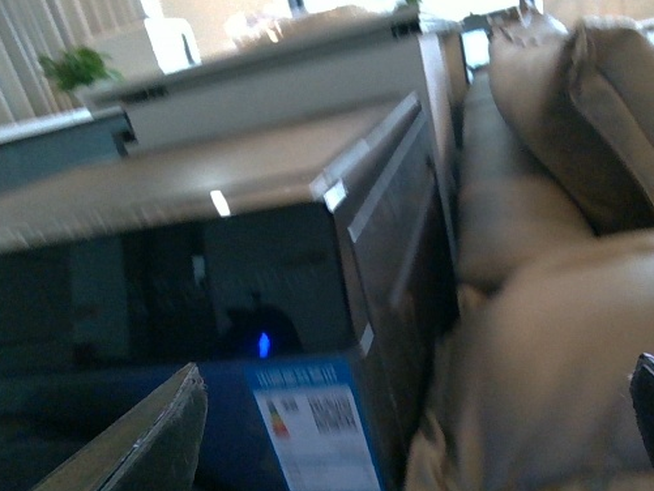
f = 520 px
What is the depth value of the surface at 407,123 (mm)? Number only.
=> 547
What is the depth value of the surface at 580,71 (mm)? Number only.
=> 472
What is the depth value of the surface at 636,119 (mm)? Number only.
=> 472
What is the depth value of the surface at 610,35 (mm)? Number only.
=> 469
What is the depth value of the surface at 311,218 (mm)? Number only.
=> 280
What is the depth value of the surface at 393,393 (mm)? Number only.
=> 351
